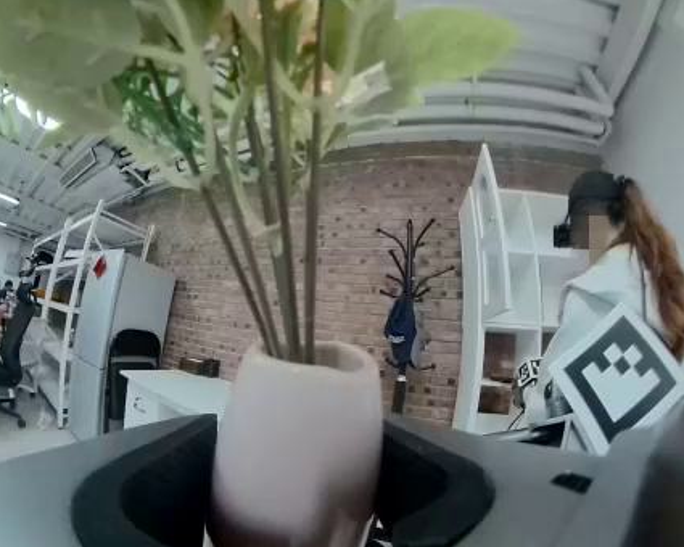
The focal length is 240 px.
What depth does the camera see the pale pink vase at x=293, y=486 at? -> 5.0 cm or so.
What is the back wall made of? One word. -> Brick
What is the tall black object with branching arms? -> A coat rack
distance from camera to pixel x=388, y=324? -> Looks like 111.1 cm.
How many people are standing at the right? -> One person
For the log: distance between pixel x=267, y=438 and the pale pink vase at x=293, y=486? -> That's roughly 1.6 cm.
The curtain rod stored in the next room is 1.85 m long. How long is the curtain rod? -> The curtain rod is 1.85 m long.
